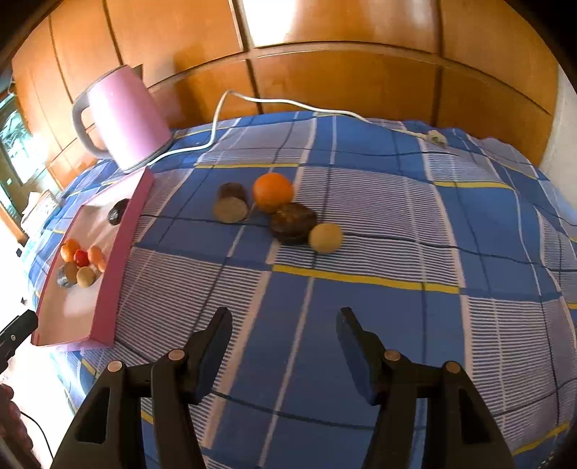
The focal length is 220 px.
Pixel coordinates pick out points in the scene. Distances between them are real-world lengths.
The distance separating the point at (218, 186) and the point at (329, 164) is roughly 6 inches.
Of the point at (318, 327) and the point at (329, 164), the one sitting further away is the point at (329, 164).
Of the two, the point at (218, 186) and the point at (237, 109), the one nearest the camera is the point at (218, 186).
